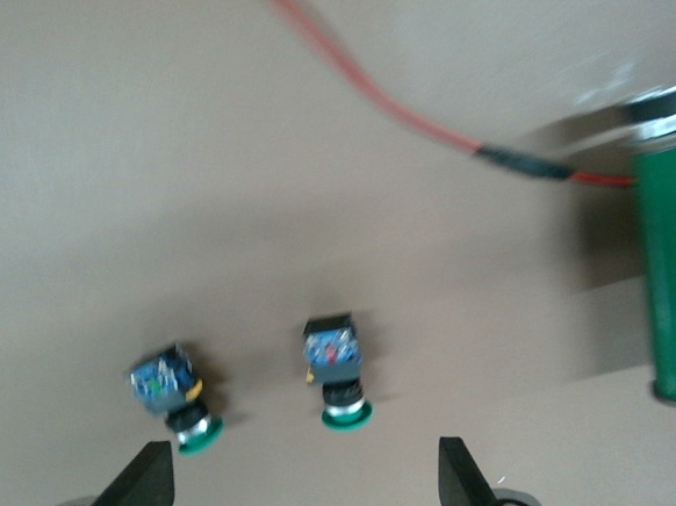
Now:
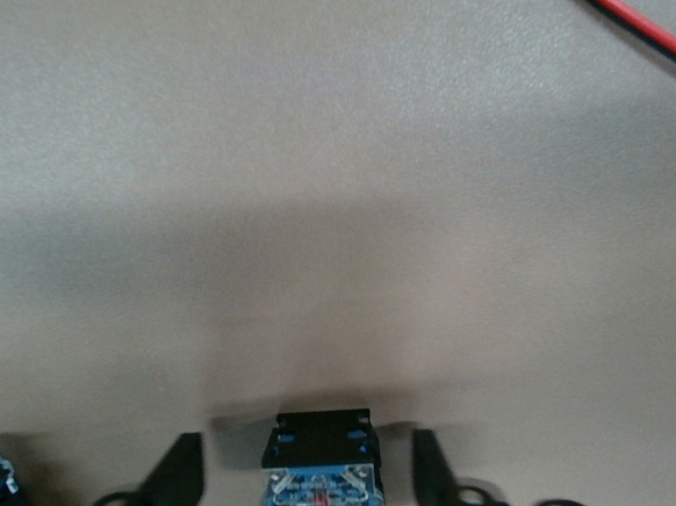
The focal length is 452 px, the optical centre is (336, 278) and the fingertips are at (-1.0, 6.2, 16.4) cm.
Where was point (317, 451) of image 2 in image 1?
[326, 328]
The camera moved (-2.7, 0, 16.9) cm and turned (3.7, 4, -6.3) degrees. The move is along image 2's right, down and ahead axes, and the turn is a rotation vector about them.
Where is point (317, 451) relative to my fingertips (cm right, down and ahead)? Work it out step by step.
In image 1: (326, 328)
Lens distortion: small
Corrected for the turn = (326, 328) rotated by (-3.7, -4, 6.3) degrees = (287, 355)
Shift in y = 355 − 451 = -96 px
Pixels from centre = 355 − 278 = 77 px
Depth = (focal length × move down − pixels from centre × move ahead) ÷ shift = (452 × 0 − 77 × 16.9) ÷ (-96) = (0 − 1301.3) ÷ (-96) = -1301.3 ÷ (-96) = 13.6 cm
Right of the camera = (x − centre x) × depth ÷ focal length = (317 − 336) × 13.6 ÷ 452 = -0.6 cm
Down from the camera = (y − centre y) × depth ÷ focal length = (451 − 278) × 13.6 ÷ 452 = 5.2 cm
From the fingertips = (right, down, depth) − fingertips = (-0.6, 5.2, 13.6) − (-1.0, 6.2, 16.4) = (0.4, -1.0, -2.8) cm
Between the fingers? maybe
